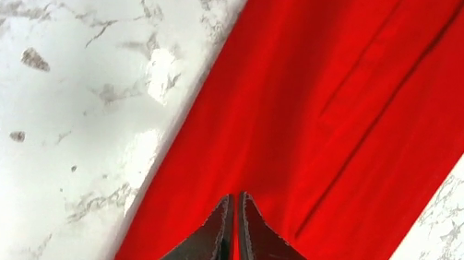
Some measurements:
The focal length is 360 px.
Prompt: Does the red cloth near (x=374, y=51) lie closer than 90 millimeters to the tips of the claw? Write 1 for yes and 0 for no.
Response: 0

